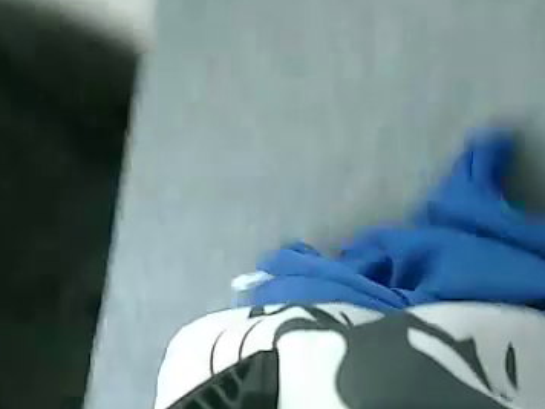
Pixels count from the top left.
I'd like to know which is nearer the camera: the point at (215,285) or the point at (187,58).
the point at (215,285)
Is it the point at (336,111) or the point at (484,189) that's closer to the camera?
the point at (484,189)
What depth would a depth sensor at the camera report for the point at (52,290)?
856 mm
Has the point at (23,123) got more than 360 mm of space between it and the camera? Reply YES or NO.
YES
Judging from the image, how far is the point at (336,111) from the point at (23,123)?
444 mm
